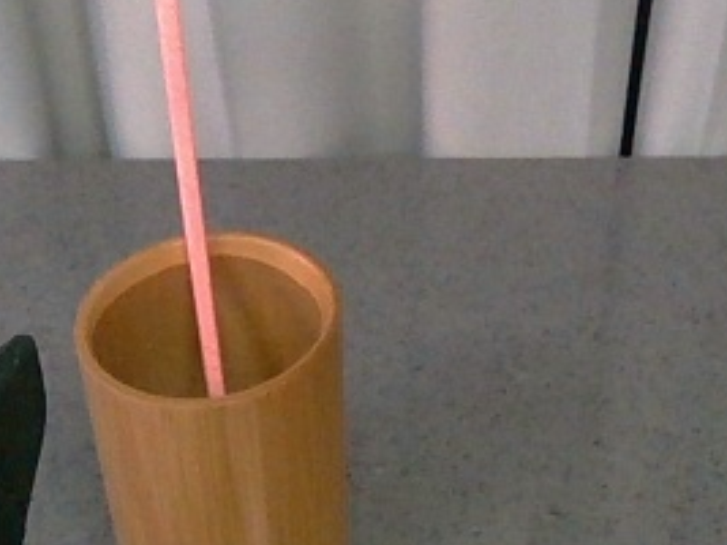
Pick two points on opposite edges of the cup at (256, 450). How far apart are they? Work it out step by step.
True size ≈ 7.4 cm
Opposite edges: (101, 461), (343, 445)
Apparent size = √((343 − 101)² + (461 − 445)²) = 243 px
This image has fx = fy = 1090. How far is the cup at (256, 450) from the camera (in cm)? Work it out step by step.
Depth = focal length × true size / apparent size = 1090 × 7.4 / 243 = 33.2 cm
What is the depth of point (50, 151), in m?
0.679
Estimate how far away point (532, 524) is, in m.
0.420
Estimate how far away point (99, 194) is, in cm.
61.9
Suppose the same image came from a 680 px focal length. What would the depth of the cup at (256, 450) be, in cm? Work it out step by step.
Depth = focal length × true size / apparent size = 680 × 7.4 / 243 = 20.7 cm
